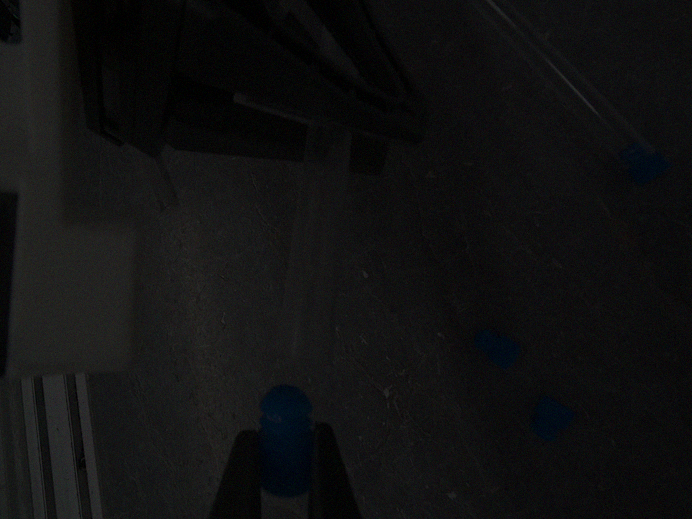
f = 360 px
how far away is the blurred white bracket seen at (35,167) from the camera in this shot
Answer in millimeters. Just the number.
49
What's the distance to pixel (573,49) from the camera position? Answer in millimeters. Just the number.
267
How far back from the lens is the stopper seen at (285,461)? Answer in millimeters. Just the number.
86
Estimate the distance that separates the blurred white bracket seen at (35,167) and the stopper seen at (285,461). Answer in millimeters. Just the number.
78
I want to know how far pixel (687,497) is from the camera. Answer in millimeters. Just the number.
236
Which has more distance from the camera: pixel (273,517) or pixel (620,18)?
pixel (620,18)
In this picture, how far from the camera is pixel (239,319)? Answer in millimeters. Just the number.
246
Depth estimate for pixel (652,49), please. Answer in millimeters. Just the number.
266
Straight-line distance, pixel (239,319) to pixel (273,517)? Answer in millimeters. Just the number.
121
